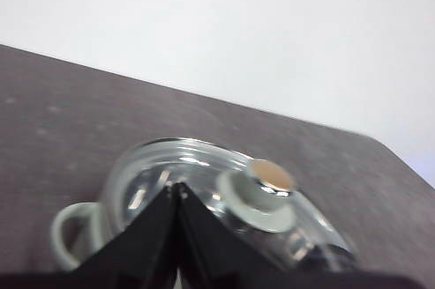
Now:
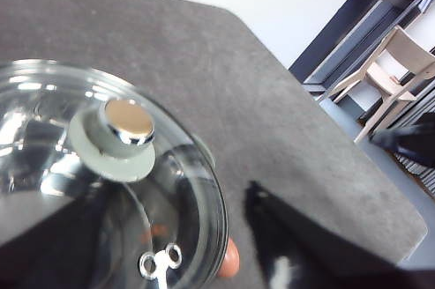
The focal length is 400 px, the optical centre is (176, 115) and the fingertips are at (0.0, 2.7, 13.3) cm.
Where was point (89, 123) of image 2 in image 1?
[237, 180]
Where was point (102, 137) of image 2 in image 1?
[248, 188]
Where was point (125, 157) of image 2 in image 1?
[266, 210]
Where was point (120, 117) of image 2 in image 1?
[264, 172]
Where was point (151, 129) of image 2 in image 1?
[290, 188]
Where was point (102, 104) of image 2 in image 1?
[250, 162]
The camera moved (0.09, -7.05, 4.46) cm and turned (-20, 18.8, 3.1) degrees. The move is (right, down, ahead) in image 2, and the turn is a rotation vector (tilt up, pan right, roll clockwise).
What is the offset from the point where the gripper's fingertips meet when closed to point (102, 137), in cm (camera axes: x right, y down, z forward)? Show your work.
Match in image 1: (248, 188)
Lens distortion: small
Corrected for the turn = (248, 188) rotated by (20, -18.8, -3.1) degrees = (114, 45)
Disparity in y = 45 - 137 = -92 px
Pixels from centre = 45 - 115 = -70 px
Depth = (focal length * move down - pixels from centre * move ahead) / disparity = (400 * (-7.05) - (-70) * 4.46) / (-92) = (-2820 - (-312.2)) / (-92) = -2507.8 / (-92) = 27.3 cm
Right of the camera = (x - centre x) * depth / focal length = (102 - 176) * 27.3 / 400 = -5.1 cm
Down from the camera = (y - centre y) * depth / focal length = (137 - 115) * 27.3 / 400 = 1.5 cm
From the fingertips = (right, down, depth) - fingertips = (-5.1, 1.5, 27.3) - (0.0, 2.7, 13.3) = (-5.1, -1.2, 14.0) cm
Between the fingers? no
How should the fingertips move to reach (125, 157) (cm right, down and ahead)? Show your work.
Match in image 1: (266, 210)
Lens distortion: small
Corrected for the turn = (266, 210) rotated by (20, -18.8, -3.1) degrees = (132, 66)
Disparity in y = 66 - 157 = -91 px
Pixels from centre = 66 - 115 = -49 px
Depth = (focal length * move down - pixels from centre * move ahead) / disparity = (400 * (-7.05) - (-49) * 4.46) / (-91) = (-2820 - (-218.54)) / (-91) = -2601.46 / (-91) = 28.6 cm
Right of the camera = (x - centre x) * depth / focal length = (125 - 176) * 28.6 / 400 = -3.6 cm
Down from the camera = (y - centre y) * depth / focal length = (157 - 115) * 28.6 / 400 = 3.0 cm
From the fingertips = (right, down, depth) - fingertips = (-3.6, 3.0, 28.6) - (0.0, 2.7, 13.3) = (-3.6, 0.3, 15.3) cm
Between the fingers? no
